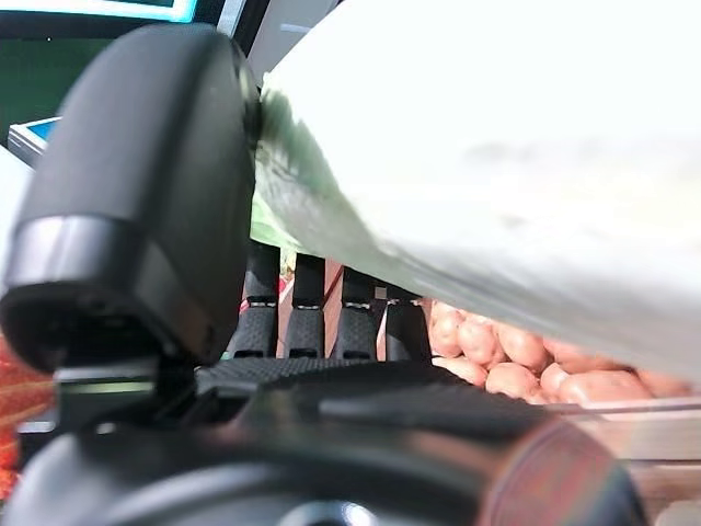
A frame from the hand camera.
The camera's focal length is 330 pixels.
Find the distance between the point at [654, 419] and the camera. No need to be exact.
0.29 metres
